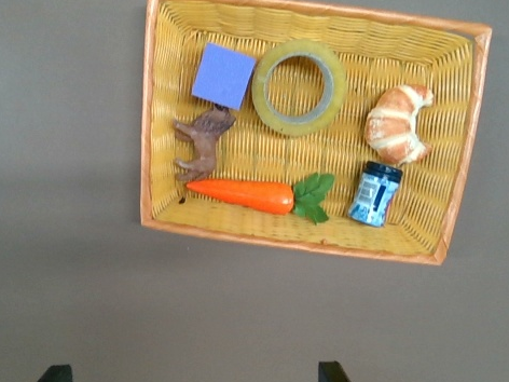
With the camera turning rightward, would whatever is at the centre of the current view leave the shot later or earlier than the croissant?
earlier
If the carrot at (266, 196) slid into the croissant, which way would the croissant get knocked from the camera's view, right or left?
right
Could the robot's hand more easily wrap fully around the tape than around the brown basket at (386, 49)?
yes
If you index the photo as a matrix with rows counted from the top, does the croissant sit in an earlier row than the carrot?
yes
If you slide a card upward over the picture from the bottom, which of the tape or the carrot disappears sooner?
the carrot
